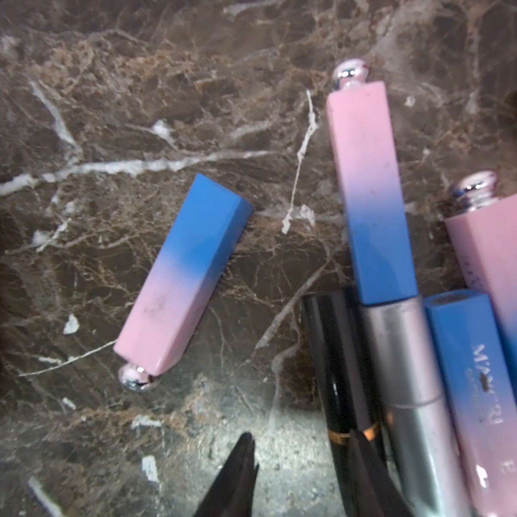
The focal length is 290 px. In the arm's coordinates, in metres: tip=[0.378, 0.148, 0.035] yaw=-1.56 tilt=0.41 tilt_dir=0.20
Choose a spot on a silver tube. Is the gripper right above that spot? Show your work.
Silver tube: pixel (422, 437)
Where the gripper would land: (306, 385)
Gap right in the image ≈ 0.040 m
Gap up in the image ≈ -0.004 m
Image right, in the arm's axes = (cos(yaw), sin(yaw)) = (cos(-1.56), sin(-1.56)) = (0.011, -1.000)
Image up, in the arm's axes = (-sin(yaw), cos(yaw)) = (1.000, 0.011)
Move = gap right · image right + gap up · image up = 0.040 · (0.011, -1.000) + (-0.004) · (1.000, 0.011) = (-0.004, -0.040) m
Target = tip + move = (0.378, 0.148) + (-0.004, -0.040) = (0.374, 0.108) m
Length of the move = √((-0.004)² + (-0.040)²) = 0.040 m
Lined up (within 0.02 m)? 0.040 ≥ 0.02, so no
